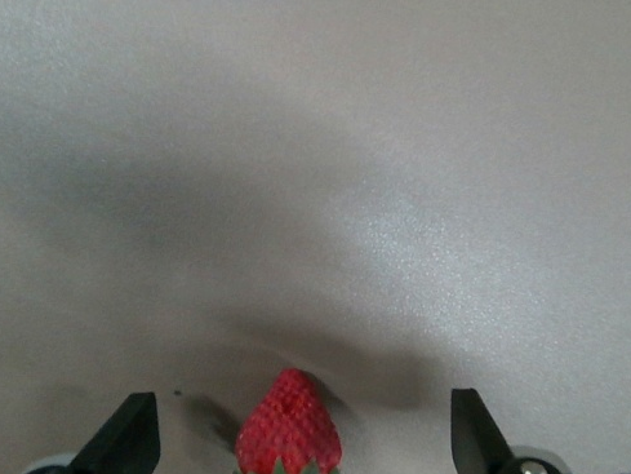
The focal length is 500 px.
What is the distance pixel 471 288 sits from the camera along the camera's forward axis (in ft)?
0.539

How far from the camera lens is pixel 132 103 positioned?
0.161 meters

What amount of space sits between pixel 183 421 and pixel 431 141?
122 mm

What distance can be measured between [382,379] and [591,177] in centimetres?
9.8

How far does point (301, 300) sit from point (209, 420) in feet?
0.162

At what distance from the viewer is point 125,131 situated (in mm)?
161

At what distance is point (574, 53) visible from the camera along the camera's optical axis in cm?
16.1

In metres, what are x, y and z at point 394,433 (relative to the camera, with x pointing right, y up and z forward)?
(0.026, -0.065, 0.166)

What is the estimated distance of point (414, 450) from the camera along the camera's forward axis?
16.6 centimetres

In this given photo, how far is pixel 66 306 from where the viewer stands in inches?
6.44

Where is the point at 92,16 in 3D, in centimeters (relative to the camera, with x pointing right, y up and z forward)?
(-7.1, 7.1, 15.9)

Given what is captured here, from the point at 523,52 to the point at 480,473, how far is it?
0.129 metres

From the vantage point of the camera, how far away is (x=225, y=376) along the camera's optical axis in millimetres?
166

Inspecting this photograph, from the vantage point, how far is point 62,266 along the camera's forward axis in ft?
0.535

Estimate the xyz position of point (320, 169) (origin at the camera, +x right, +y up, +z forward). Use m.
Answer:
(0.002, 0.022, 0.162)

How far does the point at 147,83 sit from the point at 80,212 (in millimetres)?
47

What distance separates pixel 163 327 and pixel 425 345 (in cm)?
8.5

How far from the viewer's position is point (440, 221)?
163 mm
